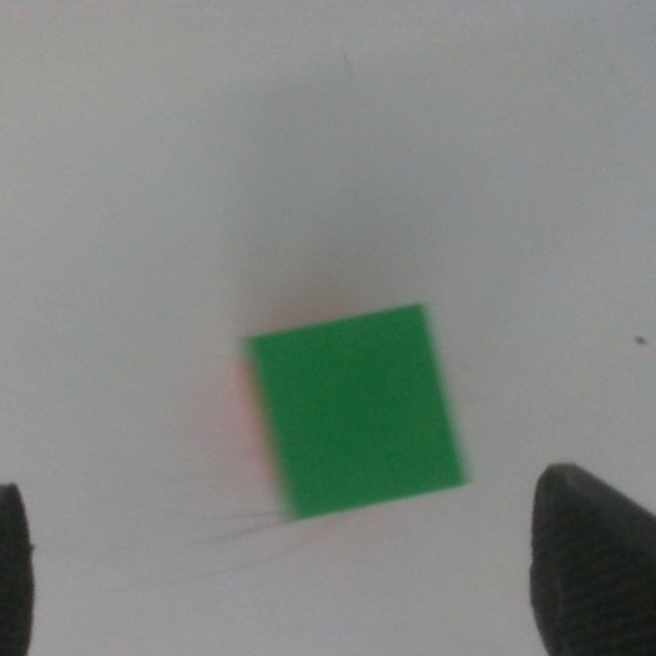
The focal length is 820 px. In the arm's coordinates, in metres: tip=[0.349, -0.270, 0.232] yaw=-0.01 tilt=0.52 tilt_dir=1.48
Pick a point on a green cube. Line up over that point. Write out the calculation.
Green cube: at (354, 409)
Spot straight below the gripper: (275, 494)
Gap right in the image ≈ 0.020 m
Gap up in the image ≈ 0.020 m
Image right, in the arm's axes = (cos(yaw), sin(yaw)) = (cos(-0.01), sin(-0.01)) = (1.000, -0.010)
Image up, in the arm's axes = (-sin(yaw), cos(yaw)) = (0.010, 1.000)
Move = gap right * image right + gap up * image up = 0.020 * (1.000, -0.010) + 0.020 * (0.010, 1.000) = (0.020, 0.020) m
Target = tip + move = (0.349, -0.270) + (0.020, 0.020) = (0.369, -0.250) m
Distance to move = sqrt(0.020^2 + 0.020^2) = 0.028 m
Already lined up (within 0.02 m)? 0.028 >= 0.02, so no
